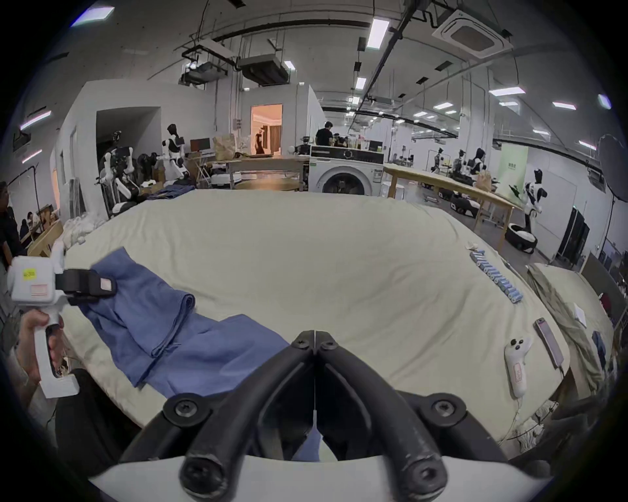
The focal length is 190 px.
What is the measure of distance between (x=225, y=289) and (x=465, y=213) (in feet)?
14.858

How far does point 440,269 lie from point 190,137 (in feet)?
20.616

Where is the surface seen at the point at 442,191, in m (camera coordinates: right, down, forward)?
(3.631, -1.689, 4.300)

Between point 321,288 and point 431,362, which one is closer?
point 431,362

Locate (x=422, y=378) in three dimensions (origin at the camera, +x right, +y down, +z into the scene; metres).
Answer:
(0.157, 0.183, 0.197)

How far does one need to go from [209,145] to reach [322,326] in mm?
6329

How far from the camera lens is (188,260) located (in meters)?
0.400

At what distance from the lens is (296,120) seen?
5.132 meters

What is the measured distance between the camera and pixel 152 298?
0.862ft

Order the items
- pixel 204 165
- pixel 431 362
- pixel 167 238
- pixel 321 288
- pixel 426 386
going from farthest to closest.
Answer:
pixel 204 165 → pixel 167 238 → pixel 321 288 → pixel 431 362 → pixel 426 386

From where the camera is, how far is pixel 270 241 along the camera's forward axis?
50.5 centimetres

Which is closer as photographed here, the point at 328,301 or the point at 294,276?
the point at 328,301

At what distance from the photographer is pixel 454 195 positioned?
344.1 centimetres

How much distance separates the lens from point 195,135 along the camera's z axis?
13.474ft

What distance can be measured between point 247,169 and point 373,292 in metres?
1.649

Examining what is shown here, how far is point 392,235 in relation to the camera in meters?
0.589

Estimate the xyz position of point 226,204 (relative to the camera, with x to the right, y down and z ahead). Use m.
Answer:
(-0.416, -0.223, 0.800)

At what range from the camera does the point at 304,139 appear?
8.243ft

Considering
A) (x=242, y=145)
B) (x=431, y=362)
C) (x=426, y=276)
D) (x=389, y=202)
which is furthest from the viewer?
(x=242, y=145)

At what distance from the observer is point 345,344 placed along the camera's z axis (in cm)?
25.2

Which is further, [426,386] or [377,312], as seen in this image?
[377,312]

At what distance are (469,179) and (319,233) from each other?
2.190 meters

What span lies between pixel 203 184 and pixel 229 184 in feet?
3.092
